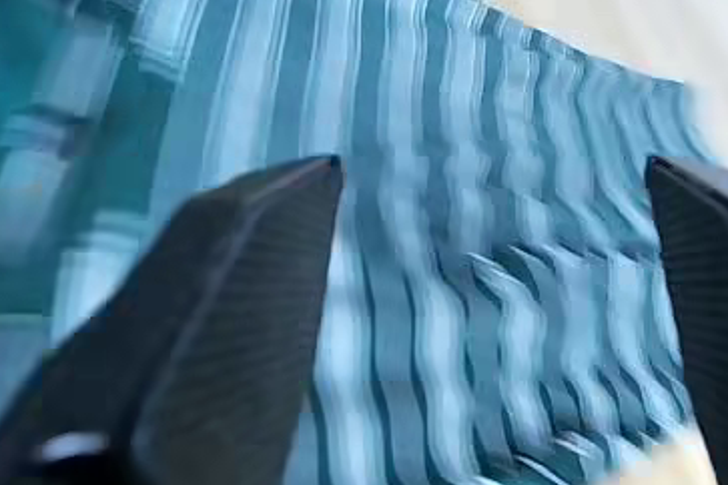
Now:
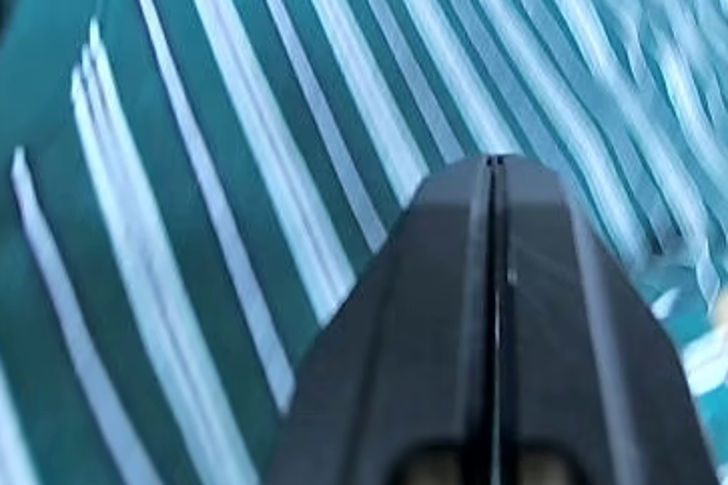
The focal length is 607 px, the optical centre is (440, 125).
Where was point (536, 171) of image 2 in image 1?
moved
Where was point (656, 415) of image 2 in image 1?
on the gripper
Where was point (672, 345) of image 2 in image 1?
on the gripper
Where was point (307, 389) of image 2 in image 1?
on the gripper
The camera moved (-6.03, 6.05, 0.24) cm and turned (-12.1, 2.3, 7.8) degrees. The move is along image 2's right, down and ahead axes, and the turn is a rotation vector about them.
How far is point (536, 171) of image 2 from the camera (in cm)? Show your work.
In image 1: it moved, so can't triangulate
Depth ≈ 8.3 cm
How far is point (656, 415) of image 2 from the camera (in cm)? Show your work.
In image 1: it moves with the camera, so can't triangulate
Depth ≈ 5.9 cm
